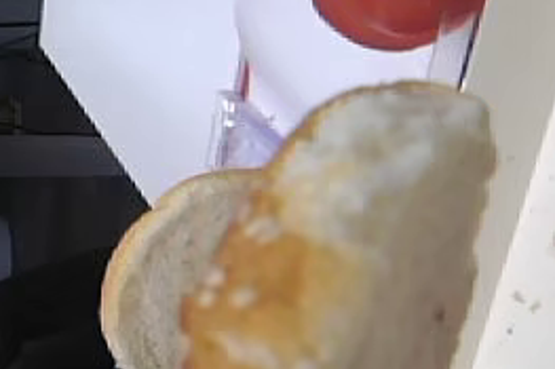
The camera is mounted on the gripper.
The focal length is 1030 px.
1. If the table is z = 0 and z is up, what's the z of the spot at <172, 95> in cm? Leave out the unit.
0.0
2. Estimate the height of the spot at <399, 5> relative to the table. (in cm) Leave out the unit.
3.7
